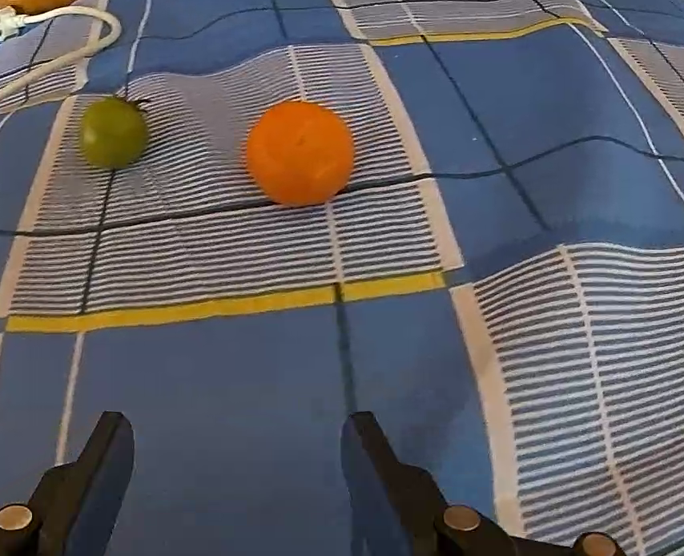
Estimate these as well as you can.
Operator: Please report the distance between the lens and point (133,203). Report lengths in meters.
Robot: 0.194
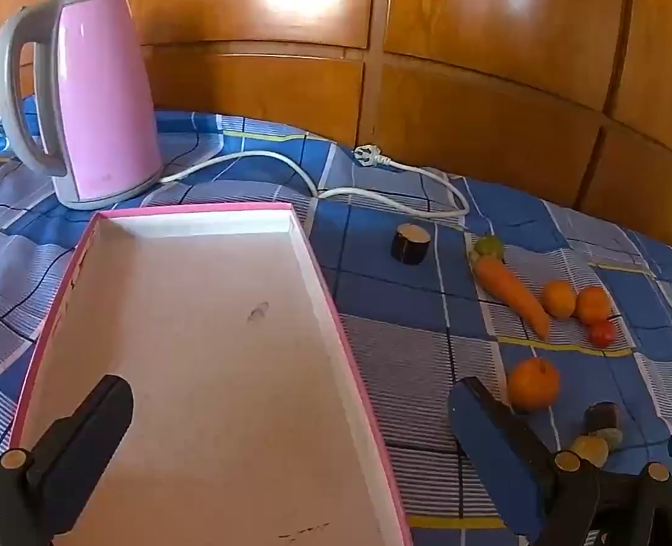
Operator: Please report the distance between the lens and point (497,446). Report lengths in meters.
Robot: 0.081
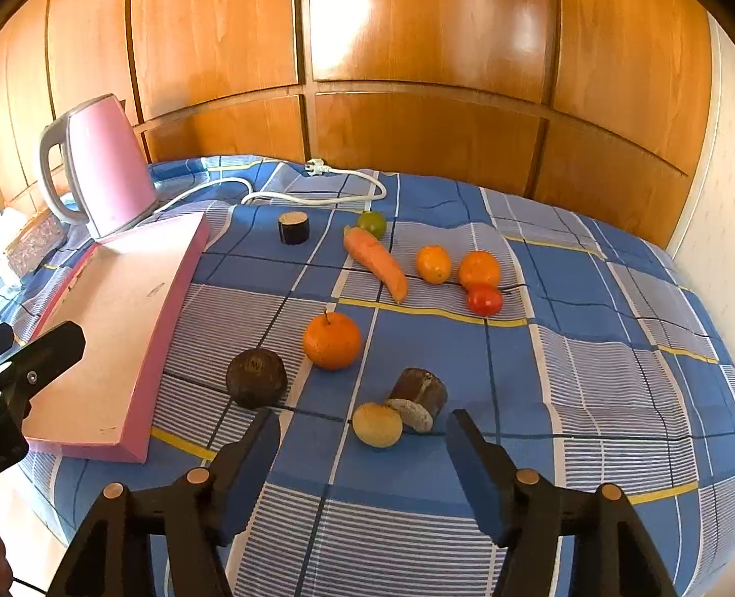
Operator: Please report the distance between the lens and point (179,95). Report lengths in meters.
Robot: 0.423
